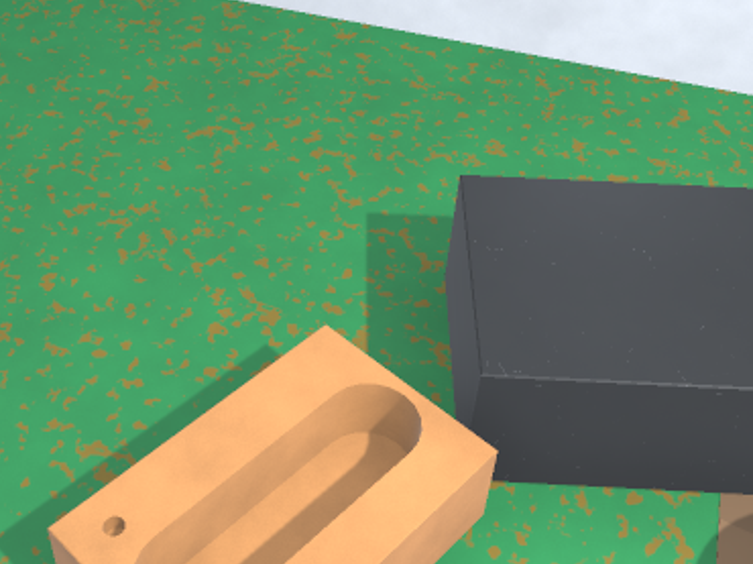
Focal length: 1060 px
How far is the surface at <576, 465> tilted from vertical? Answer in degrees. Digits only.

0

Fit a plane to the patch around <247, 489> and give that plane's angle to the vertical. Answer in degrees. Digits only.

0

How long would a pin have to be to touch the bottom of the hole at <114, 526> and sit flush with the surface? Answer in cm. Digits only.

0.8

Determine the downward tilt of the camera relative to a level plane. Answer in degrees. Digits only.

44

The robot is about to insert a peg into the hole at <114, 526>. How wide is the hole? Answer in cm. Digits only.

0.9

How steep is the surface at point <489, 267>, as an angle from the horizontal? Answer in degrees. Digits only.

0

